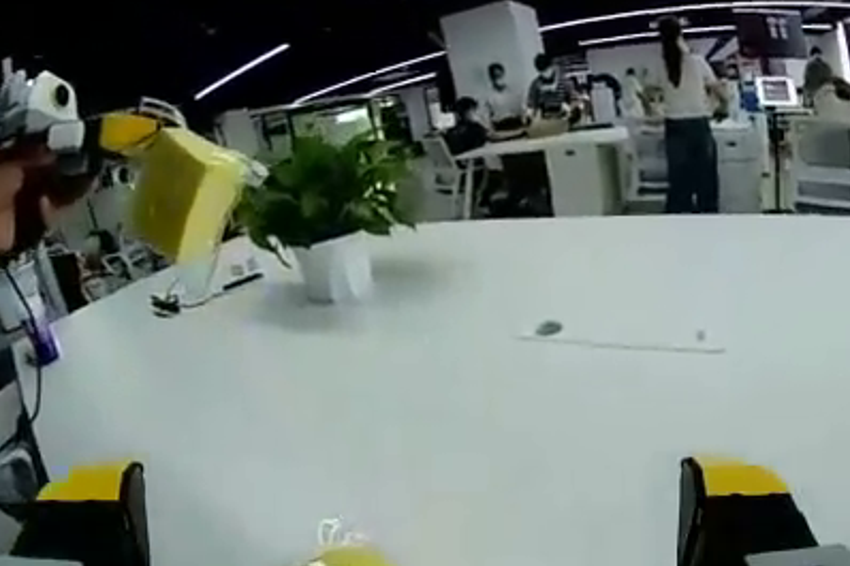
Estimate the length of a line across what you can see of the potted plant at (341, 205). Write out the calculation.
True span ≈ 28.1 cm
Edge pixels: (296, 254), (394, 150)
Span in pixels = √((394 − 296)² + (254 − 150)²) = 143 px
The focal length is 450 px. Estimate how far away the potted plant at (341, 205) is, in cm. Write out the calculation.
Distance = focal length × true span / span in pixels = 450 × 28.1 / 143 = 88.4 cm
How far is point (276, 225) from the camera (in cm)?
83.2
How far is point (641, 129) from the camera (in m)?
2.778
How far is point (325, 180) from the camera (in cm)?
80.2
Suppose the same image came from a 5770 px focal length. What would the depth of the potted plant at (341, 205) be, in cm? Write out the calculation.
Distance = focal length × true span / span in pixels = 5770 × 28.1 / 143 = 1133.8 cm
